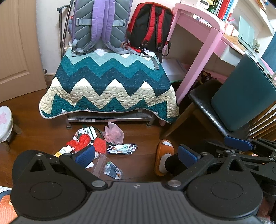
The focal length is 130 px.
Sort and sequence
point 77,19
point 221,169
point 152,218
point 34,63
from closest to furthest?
point 152,218 < point 221,169 < point 77,19 < point 34,63

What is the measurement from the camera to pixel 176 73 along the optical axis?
3.030 ft

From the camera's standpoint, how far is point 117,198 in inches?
1.93

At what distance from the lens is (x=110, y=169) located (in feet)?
2.170

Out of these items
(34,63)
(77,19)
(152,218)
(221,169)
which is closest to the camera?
(152,218)

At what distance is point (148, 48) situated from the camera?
803 mm

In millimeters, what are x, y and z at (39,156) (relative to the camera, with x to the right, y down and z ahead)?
(-75, 32, 75)

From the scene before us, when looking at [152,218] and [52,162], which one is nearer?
[152,218]

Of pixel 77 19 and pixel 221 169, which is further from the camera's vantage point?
pixel 77 19

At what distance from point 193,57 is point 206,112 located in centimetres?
75.2

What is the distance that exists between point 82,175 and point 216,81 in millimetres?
893

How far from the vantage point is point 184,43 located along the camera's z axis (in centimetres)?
91.0

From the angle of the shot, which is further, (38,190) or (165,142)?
(165,142)

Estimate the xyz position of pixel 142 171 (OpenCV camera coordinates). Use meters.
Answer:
(0.037, 0.342, 0.724)

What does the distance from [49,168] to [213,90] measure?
2.545 feet

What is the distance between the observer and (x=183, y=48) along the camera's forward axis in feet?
3.139

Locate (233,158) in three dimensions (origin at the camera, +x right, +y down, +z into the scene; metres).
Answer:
(0.073, 0.034, 0.073)

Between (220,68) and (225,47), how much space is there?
3.014 feet

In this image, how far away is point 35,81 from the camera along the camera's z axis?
2.600 ft

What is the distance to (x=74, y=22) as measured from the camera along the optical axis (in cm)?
51.5

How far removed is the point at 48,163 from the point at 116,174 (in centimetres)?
65.7

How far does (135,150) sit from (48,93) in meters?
0.595

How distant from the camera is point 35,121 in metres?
0.718
